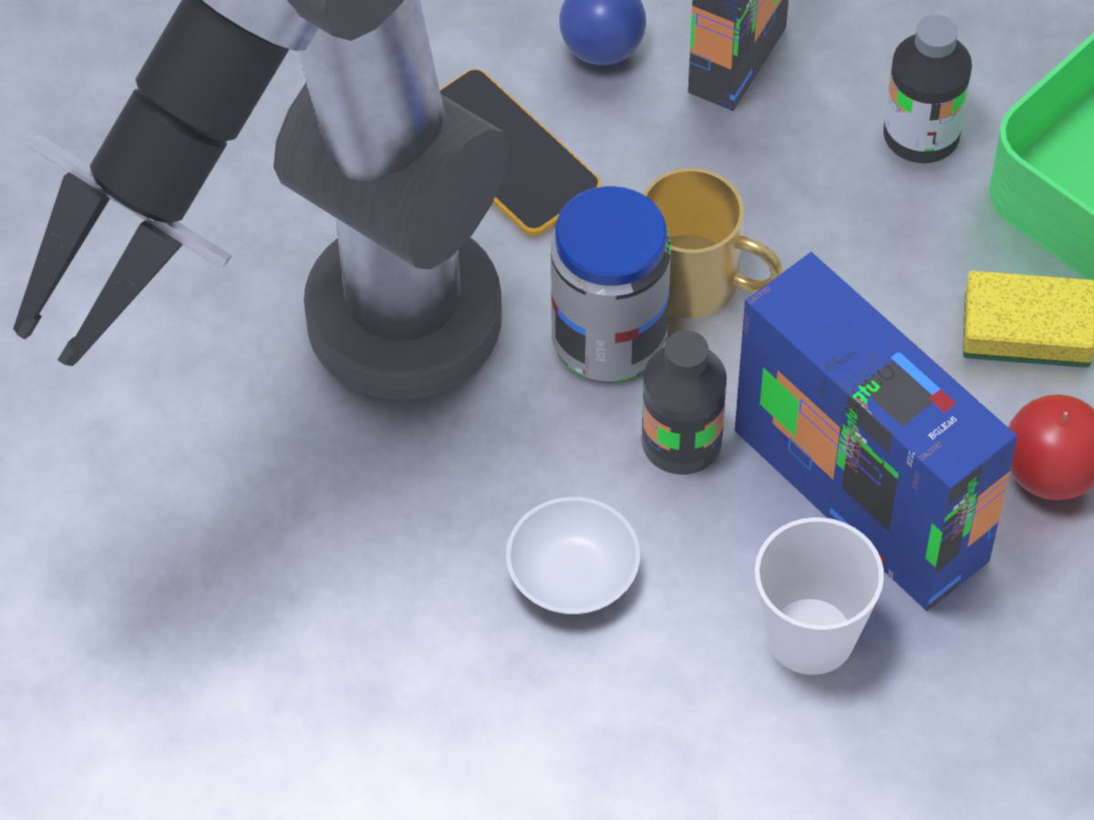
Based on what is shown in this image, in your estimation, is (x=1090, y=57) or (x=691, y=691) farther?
(x=1090, y=57)

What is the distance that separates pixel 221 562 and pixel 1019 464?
0.559 meters

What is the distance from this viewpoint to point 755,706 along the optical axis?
2168 millimetres

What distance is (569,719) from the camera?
85.20 inches

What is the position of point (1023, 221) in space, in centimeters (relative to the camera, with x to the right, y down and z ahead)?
(35.2, -13.9, 236.7)

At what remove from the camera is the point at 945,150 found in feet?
7.895

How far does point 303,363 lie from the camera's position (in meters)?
2.320

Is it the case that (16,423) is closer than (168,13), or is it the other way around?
(16,423)

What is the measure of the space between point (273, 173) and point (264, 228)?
2.00 inches

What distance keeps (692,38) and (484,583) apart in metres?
0.459

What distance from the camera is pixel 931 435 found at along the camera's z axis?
2.087 m

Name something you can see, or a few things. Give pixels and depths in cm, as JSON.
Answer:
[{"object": "jar", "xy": [609, 282], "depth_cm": 220.3}, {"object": "bottle", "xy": [927, 92], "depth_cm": 234.1}]

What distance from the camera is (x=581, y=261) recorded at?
2202 millimetres

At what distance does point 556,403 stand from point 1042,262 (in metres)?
0.379

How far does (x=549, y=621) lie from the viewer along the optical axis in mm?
2204

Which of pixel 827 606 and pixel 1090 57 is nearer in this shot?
pixel 827 606

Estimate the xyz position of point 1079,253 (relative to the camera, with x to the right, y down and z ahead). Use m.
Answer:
(0.389, -0.114, 2.339)

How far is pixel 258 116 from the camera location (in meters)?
2.441
